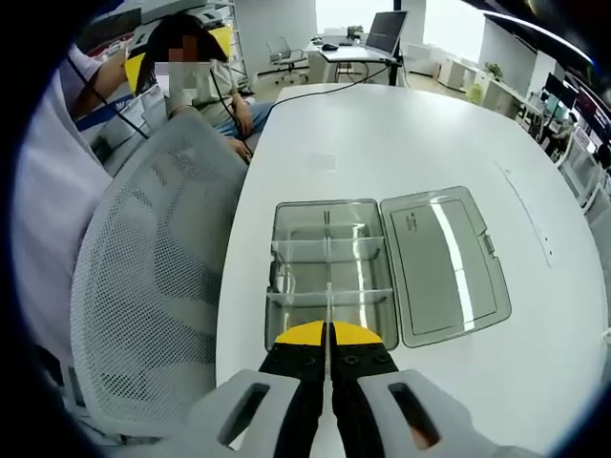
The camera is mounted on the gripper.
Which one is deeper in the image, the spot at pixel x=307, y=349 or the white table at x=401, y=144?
the white table at x=401, y=144

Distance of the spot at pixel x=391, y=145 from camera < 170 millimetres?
no

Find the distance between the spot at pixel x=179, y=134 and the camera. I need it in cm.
22.4 centimetres

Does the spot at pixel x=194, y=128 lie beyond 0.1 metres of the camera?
yes

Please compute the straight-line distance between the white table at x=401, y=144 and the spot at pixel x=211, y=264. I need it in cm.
41.0 centimetres

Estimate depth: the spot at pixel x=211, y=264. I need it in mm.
259 millimetres

